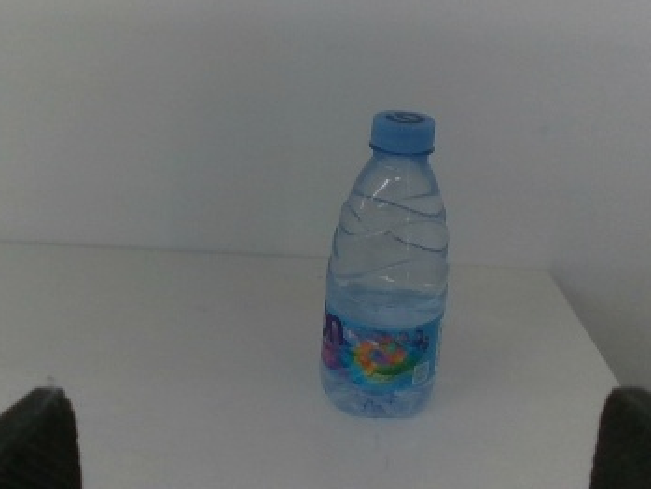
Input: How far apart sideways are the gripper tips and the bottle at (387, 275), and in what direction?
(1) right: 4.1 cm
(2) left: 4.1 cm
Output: 1
